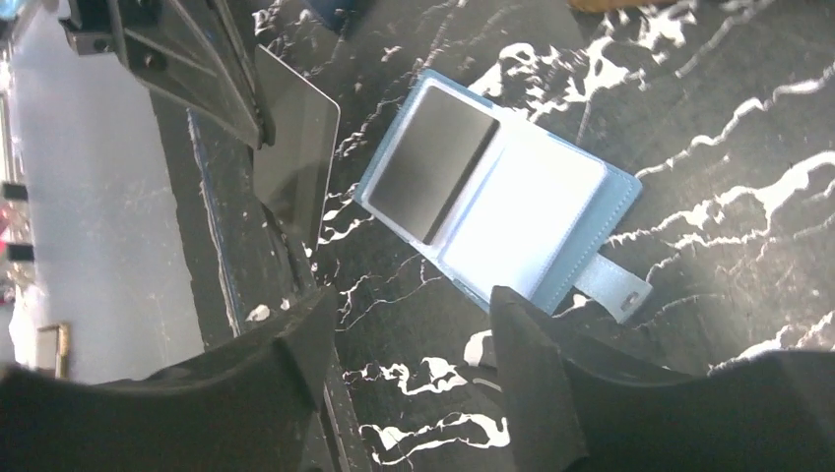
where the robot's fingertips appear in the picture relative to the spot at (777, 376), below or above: Above.
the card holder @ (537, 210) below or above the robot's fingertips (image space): Above.
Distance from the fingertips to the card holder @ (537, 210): 11.0cm.
